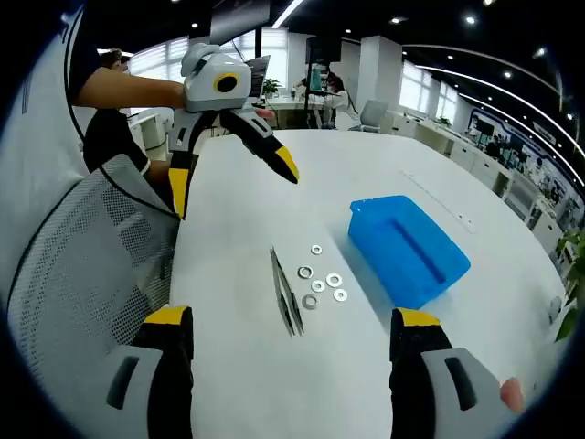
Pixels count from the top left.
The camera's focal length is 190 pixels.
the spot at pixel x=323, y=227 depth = 29 cm
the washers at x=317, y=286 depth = 21 cm
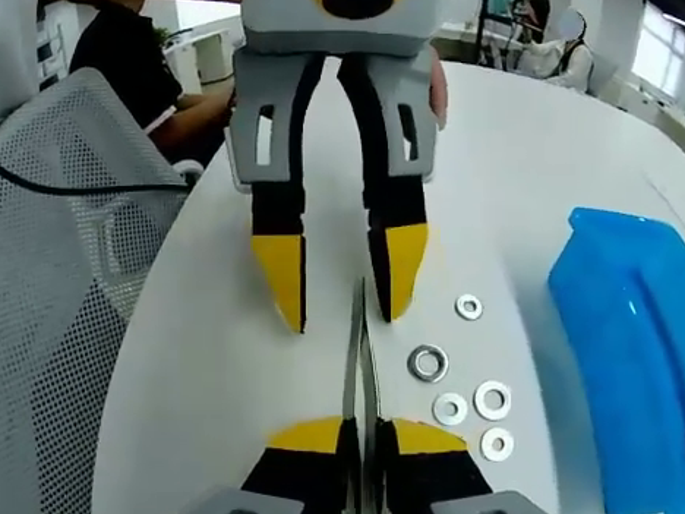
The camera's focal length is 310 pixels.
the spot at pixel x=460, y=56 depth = 179 cm
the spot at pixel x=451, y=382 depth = 13 cm
